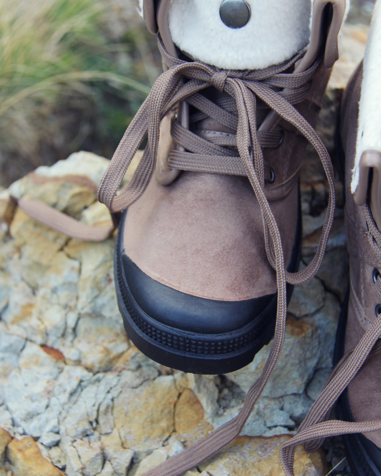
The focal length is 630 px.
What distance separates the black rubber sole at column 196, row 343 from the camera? Roughly 35.7 centimeters
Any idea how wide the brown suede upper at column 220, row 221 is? Roughly 11.9 centimeters
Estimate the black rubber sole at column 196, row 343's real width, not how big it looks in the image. Roughly 10.0 centimeters
